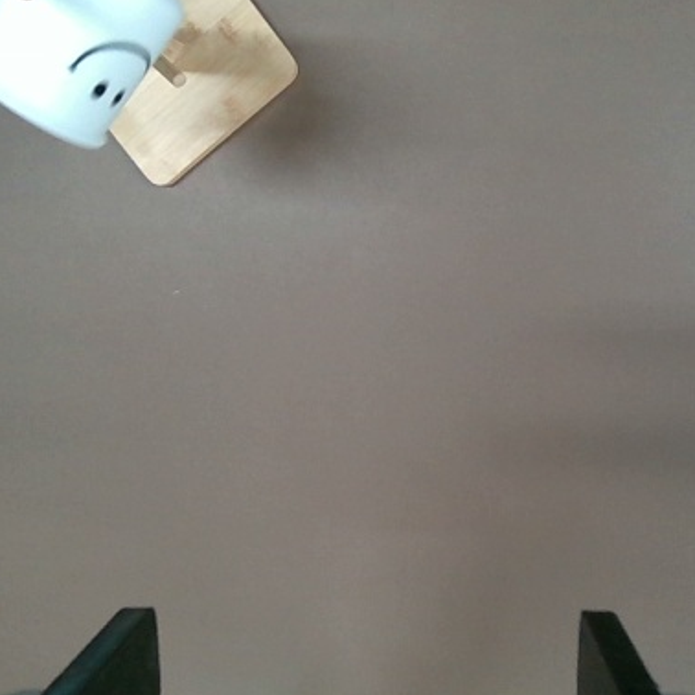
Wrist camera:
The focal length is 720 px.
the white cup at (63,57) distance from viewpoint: 321 millimetres.
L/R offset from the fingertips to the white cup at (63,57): Left 149 millimetres.
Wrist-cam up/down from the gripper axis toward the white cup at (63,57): Up.
